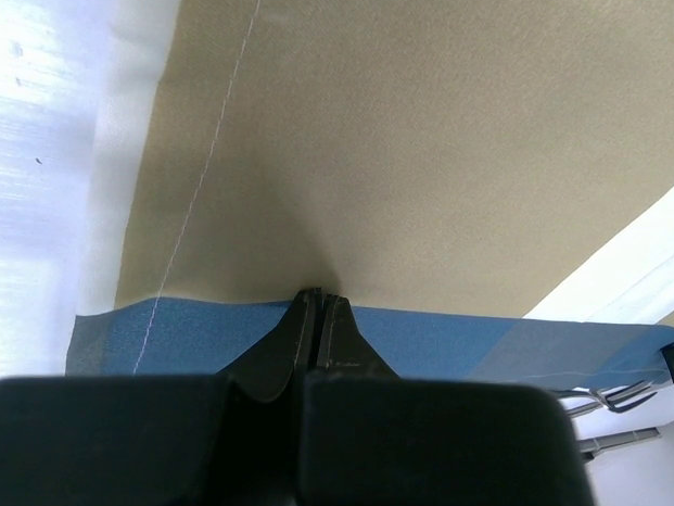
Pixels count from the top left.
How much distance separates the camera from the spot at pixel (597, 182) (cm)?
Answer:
roughly 14.9 centimetres
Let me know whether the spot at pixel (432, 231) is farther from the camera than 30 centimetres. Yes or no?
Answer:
no
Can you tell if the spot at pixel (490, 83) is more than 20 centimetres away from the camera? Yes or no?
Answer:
no
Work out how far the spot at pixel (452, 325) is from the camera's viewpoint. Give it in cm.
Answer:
roughly 19.4 centimetres
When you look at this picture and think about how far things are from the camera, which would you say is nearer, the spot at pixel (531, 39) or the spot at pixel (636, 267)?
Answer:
the spot at pixel (531, 39)
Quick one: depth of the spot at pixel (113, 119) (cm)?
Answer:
roughly 8.6 centimetres
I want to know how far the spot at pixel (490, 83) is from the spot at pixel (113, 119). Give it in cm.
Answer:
roughly 8.8 centimetres
